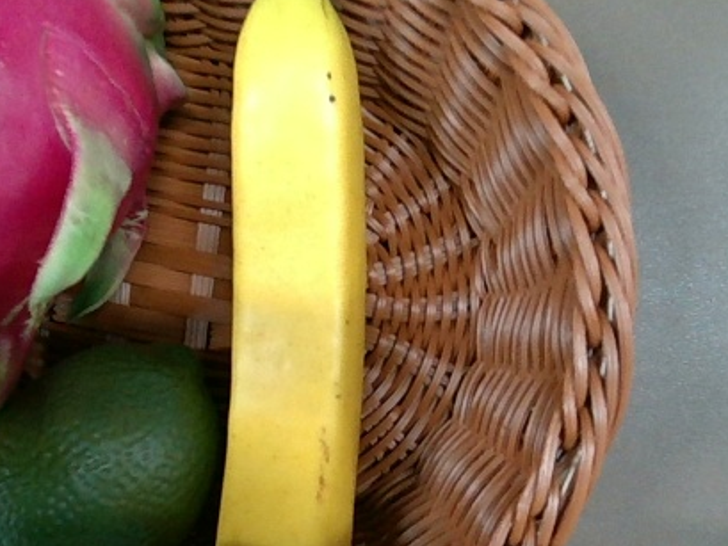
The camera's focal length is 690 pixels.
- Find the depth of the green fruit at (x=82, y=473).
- 17.0cm.
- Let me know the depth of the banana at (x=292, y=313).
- 18.5cm.
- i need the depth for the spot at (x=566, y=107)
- 16.6cm.
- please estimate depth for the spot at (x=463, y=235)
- 21.9cm.
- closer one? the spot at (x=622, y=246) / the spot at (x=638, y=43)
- The spot at (x=622, y=246).
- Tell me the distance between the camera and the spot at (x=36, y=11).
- 16.4cm.
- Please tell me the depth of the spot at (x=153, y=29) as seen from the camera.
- 20.0cm.
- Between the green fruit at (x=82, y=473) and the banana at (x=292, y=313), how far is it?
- 6.8cm.
